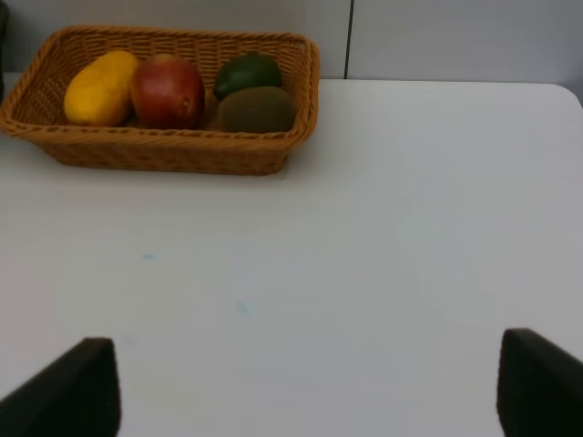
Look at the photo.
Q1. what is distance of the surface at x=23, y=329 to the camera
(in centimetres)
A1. 43 centimetres

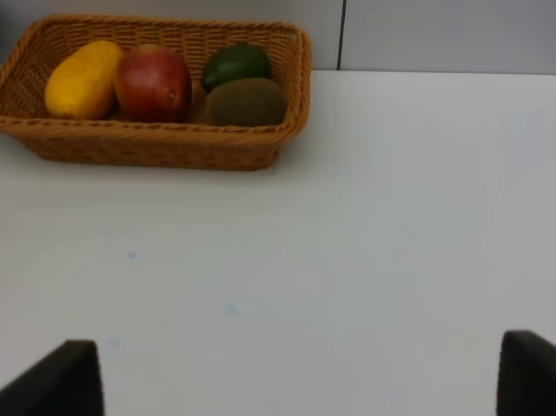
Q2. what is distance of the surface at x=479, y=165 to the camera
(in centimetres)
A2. 56 centimetres

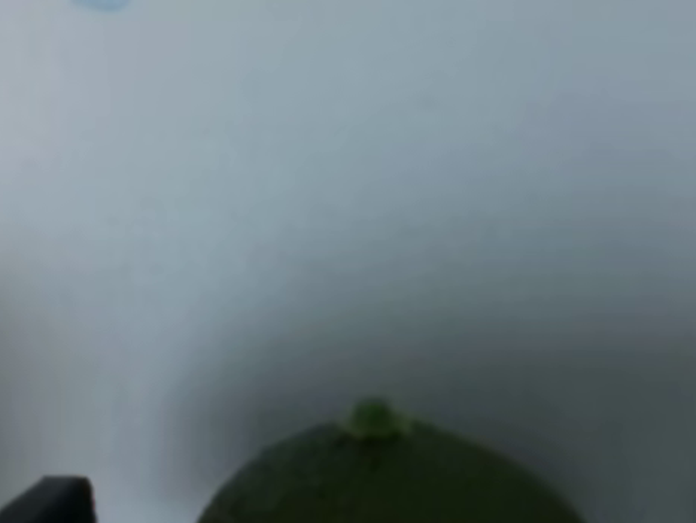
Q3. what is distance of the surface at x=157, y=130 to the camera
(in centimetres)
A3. 14 centimetres

